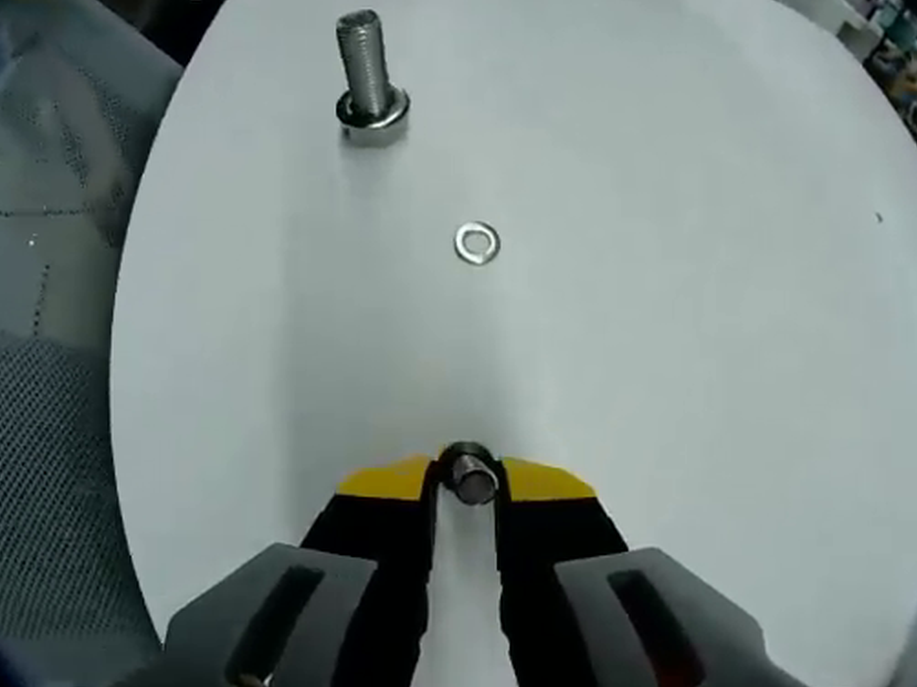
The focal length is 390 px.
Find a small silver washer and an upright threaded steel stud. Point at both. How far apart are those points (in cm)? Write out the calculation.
Small silver washer: pixel (477, 242), depth: about 17.2 cm
Upright threaded steel stud: pixel (366, 77), depth: about 15.4 cm
Gap across the image: about 9.1 cm
Depth gap = 17.2 - 15.4 = 1.8 cm
Total distance = sqrt(gap across the image^2 + depth gap^2) = sqrt(9.1^2 + 1.8^2) = 9.3 cm
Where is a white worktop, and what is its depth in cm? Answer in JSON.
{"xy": [716, 274], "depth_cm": 17.1}
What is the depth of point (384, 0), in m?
0.26
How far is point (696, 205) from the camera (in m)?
0.19
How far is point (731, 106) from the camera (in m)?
0.23
